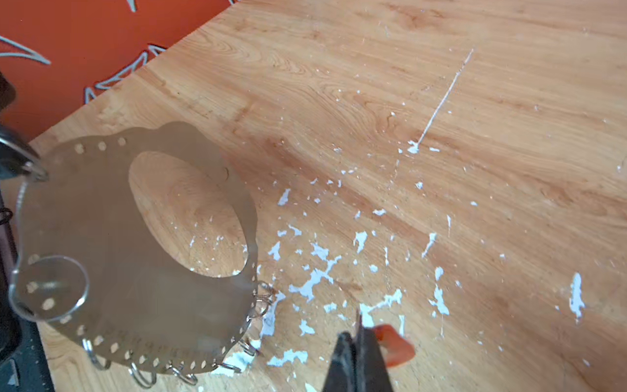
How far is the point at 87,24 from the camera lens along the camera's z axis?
0.620 metres

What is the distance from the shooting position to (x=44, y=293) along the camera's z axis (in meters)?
0.144

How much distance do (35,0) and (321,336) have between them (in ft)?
2.214

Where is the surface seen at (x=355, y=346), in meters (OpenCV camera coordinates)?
(0.014, 0.044, 0.108)

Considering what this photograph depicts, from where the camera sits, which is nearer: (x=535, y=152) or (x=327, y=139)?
(x=535, y=152)

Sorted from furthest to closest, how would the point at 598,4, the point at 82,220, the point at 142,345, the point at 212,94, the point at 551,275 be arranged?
1. the point at 212,94
2. the point at 598,4
3. the point at 551,275
4. the point at 142,345
5. the point at 82,220

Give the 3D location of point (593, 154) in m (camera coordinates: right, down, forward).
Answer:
(0.244, -0.033, 0.252)

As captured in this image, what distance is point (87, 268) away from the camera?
0.508 feet

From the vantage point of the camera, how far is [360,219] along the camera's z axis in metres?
0.300

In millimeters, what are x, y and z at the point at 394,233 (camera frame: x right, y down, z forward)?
(71, 29, 279)

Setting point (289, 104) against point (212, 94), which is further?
point (212, 94)

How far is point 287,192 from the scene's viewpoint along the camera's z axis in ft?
1.146

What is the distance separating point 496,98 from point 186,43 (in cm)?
58.0

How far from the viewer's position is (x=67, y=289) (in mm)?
149

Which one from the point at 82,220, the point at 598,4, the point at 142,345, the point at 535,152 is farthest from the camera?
the point at 598,4

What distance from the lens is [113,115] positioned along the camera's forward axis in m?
0.569

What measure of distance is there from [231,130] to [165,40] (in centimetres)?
40.0

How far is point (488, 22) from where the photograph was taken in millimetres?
396

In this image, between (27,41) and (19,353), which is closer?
(19,353)

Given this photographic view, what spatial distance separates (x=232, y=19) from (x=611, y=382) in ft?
2.392

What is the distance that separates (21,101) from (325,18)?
53.1cm

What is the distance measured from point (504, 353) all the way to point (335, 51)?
0.411 meters

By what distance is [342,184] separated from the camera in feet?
1.081
